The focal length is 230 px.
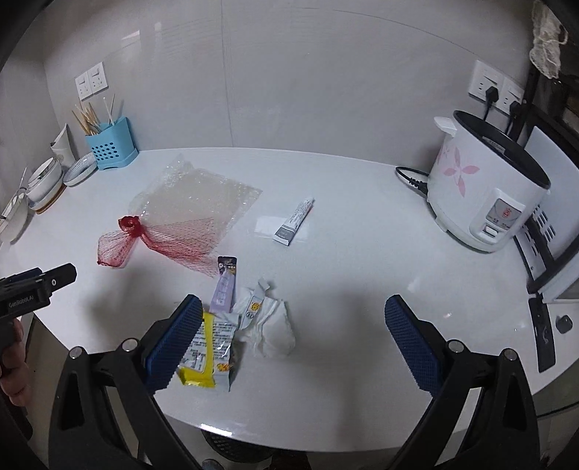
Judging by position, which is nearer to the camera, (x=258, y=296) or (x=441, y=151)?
(x=258, y=296)

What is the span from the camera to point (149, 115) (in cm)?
46.7

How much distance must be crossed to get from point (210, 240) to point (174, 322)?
28.0 centimetres

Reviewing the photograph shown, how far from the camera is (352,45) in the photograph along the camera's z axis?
30.3 cm

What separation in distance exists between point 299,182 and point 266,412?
1.282 ft

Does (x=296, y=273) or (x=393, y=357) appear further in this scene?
(x=296, y=273)

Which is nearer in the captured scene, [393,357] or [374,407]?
[374,407]

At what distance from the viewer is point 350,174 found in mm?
464

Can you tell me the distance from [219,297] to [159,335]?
0.695 feet

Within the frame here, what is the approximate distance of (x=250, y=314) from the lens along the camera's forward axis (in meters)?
0.244

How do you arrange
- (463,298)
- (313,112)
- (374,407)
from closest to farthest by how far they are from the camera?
(374,407), (463,298), (313,112)

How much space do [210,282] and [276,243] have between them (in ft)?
0.376

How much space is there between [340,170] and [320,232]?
186mm

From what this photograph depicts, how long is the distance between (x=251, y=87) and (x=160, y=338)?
1.599 feet

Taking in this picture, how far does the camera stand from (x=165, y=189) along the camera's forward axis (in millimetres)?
434

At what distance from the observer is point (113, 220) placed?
37.9 cm

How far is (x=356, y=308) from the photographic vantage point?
0.278 m

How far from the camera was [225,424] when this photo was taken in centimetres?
18.1

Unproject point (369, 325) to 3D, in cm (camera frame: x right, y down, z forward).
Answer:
(10.2, 11.6, 26.2)

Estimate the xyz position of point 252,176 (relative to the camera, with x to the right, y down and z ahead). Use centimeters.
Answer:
(-7.6, -12.2, 45.6)

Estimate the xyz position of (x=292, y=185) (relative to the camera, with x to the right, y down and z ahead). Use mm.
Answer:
(5, -96, 434)

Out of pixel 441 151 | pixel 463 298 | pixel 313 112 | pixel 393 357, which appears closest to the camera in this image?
pixel 393 357

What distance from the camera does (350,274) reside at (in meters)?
0.312
